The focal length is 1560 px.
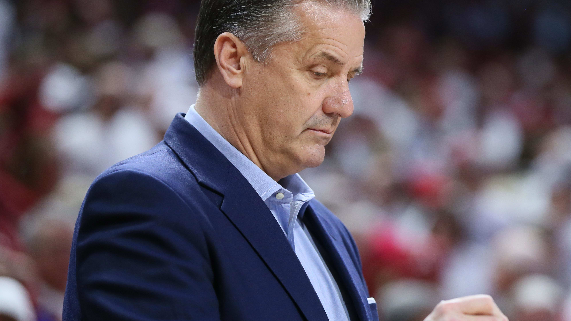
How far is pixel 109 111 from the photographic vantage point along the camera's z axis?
8.48 m

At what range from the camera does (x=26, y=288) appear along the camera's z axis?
5242 millimetres

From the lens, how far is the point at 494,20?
1688cm

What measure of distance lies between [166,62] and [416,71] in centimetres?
398

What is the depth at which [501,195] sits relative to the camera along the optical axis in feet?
30.7

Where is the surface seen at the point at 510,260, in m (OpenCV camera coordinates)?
(0.95, 0.42, 6.57)

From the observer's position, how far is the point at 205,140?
244 centimetres

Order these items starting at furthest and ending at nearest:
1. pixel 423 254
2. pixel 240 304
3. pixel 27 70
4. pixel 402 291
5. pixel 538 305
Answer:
pixel 27 70
pixel 423 254
pixel 402 291
pixel 538 305
pixel 240 304

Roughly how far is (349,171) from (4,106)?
2767 millimetres

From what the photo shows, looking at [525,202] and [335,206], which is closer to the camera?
[335,206]

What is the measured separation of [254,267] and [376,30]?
43.1 ft

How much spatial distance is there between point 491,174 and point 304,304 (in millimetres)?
7812

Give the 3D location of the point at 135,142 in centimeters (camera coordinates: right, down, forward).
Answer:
(-79, -10, 822)

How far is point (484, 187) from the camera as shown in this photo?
9.48 metres

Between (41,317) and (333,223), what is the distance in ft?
8.55

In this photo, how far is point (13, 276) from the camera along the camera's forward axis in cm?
518

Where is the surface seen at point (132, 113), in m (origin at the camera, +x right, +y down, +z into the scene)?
(-0.84, -0.26, 8.64)

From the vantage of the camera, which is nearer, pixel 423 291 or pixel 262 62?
pixel 262 62

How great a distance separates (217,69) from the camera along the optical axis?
2.54 m

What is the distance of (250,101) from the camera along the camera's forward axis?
244 cm

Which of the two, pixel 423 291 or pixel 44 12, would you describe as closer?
pixel 423 291

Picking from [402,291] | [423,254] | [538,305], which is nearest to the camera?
[538,305]

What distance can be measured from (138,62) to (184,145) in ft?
26.0
